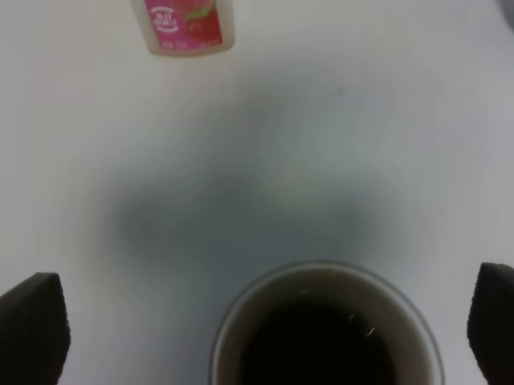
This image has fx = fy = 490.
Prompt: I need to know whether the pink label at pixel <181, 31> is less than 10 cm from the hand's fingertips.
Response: no

